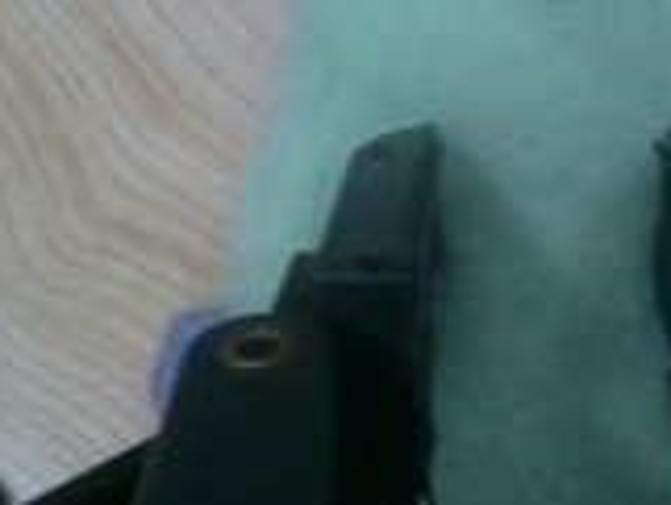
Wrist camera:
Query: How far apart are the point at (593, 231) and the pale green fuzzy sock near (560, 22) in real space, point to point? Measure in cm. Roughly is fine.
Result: 2
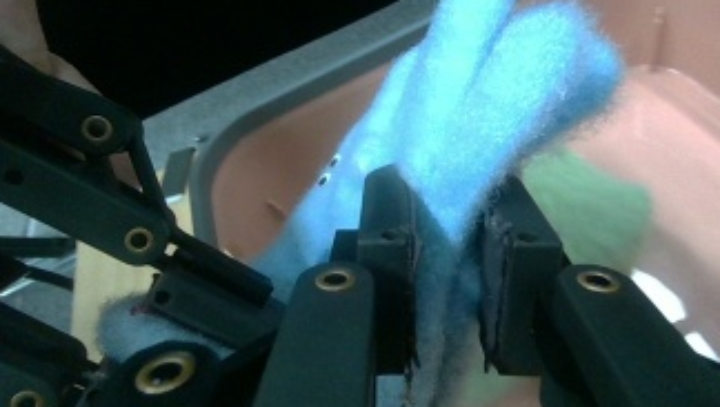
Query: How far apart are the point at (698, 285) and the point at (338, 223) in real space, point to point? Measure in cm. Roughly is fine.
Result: 18
